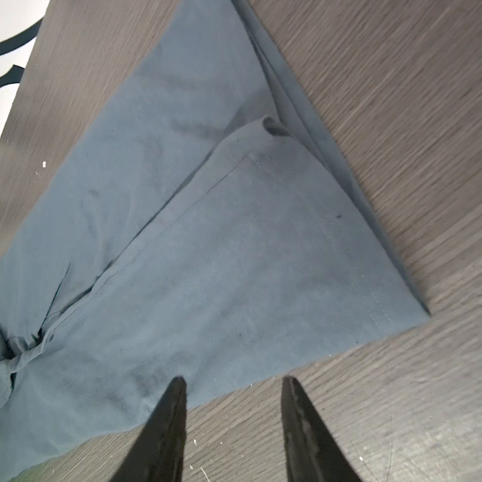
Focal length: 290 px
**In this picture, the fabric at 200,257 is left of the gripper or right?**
left

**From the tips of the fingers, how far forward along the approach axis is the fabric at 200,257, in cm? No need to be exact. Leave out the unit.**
12

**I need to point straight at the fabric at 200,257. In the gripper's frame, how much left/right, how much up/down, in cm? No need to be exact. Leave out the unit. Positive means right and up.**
-2, -3

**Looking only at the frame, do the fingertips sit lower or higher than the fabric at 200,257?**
lower

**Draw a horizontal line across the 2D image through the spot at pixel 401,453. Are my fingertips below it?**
no

